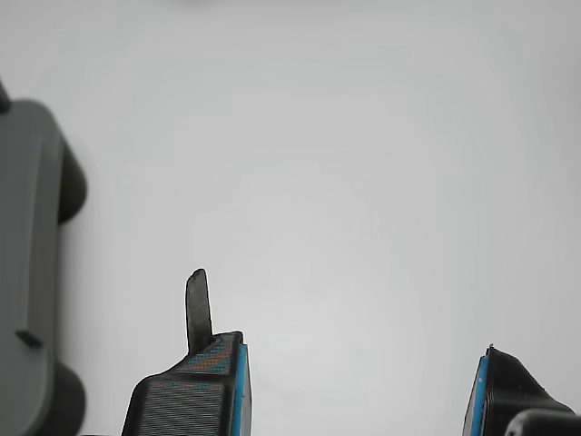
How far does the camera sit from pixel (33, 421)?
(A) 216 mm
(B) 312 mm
A
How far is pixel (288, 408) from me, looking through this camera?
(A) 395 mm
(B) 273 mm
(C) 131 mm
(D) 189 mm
B
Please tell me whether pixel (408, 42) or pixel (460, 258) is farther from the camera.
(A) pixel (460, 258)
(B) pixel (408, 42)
B
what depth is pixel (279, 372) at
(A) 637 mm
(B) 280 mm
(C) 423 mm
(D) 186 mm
B
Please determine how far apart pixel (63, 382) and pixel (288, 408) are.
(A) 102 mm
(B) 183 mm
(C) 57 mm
A
